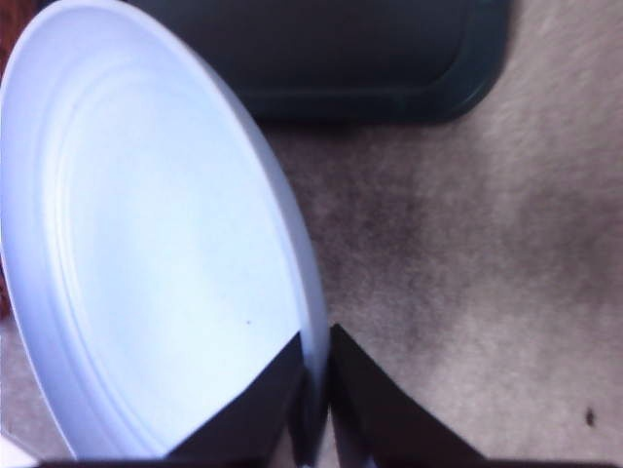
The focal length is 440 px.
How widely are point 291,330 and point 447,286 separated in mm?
64

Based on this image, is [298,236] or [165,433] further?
[165,433]

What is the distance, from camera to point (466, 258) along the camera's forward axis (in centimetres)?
15.5

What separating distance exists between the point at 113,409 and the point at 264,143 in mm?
176

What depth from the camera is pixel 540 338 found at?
0.472 feet

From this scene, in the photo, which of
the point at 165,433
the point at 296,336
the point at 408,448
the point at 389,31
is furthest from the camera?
the point at 165,433

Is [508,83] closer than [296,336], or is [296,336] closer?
[296,336]

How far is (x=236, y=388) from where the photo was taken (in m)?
0.154

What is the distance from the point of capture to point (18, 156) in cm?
19.8

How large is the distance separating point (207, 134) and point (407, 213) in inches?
3.06

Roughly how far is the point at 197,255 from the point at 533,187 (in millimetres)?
117

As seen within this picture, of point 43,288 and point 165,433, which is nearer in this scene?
point 165,433

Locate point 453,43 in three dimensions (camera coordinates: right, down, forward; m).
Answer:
(0.046, -0.065, 0.152)

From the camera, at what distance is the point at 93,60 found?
0.498 feet

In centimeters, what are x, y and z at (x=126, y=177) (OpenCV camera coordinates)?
(-7.8, -2.2, 17.7)

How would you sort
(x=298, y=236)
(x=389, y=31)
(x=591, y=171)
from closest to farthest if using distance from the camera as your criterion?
1. (x=298, y=236)
2. (x=591, y=171)
3. (x=389, y=31)

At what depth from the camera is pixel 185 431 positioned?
179 mm

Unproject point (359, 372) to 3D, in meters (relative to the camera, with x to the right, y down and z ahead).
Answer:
(0.008, 0.030, 0.094)

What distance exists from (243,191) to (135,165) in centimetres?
6.5

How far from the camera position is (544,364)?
0.143 m

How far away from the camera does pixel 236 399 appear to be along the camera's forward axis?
3.25 inches

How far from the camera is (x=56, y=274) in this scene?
0.222 meters

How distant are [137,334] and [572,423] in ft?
0.570
